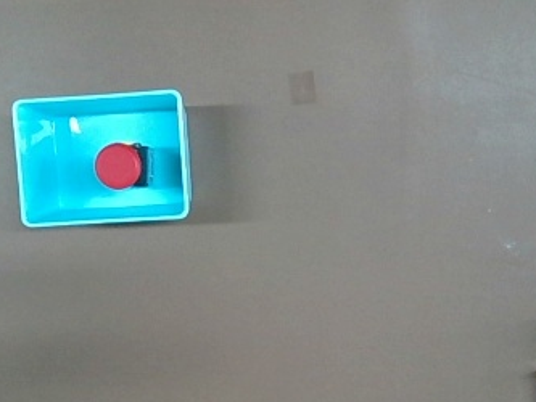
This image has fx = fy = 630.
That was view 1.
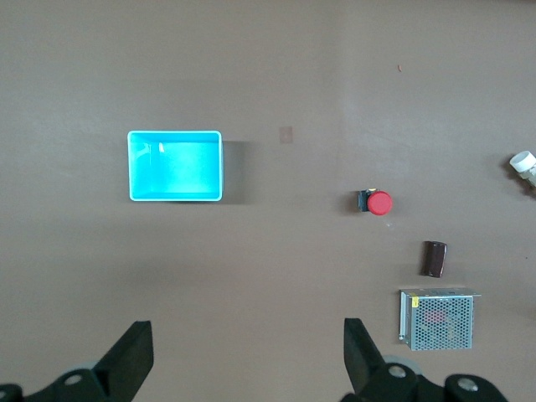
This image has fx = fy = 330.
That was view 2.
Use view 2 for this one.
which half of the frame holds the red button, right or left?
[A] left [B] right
B
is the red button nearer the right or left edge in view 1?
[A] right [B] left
B
